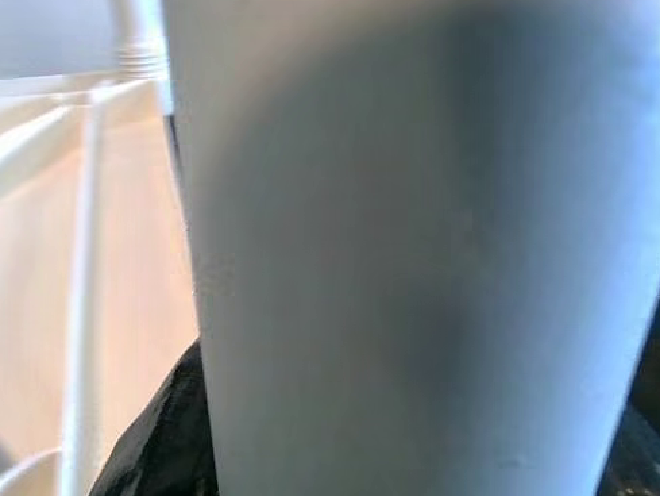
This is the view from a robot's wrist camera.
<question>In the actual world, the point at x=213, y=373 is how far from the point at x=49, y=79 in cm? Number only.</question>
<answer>37.3</answer>
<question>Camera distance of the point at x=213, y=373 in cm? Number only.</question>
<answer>5.6</answer>
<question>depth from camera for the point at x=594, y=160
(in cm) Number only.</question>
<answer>4.7</answer>
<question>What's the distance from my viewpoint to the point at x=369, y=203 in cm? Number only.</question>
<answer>4.7</answer>
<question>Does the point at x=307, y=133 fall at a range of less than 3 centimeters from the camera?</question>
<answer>No.</answer>
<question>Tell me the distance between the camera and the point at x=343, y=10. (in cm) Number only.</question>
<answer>4.3</answer>
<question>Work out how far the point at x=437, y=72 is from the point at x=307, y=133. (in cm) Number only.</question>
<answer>1.2</answer>
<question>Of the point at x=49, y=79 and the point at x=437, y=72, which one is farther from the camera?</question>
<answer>point at x=49, y=79</answer>
